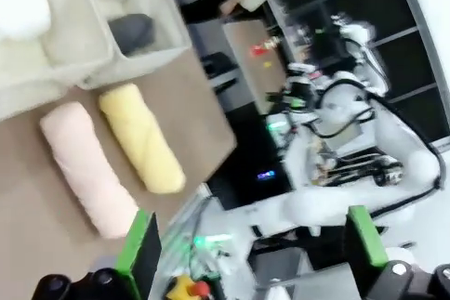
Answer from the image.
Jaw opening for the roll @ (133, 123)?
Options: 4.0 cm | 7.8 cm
7.8 cm
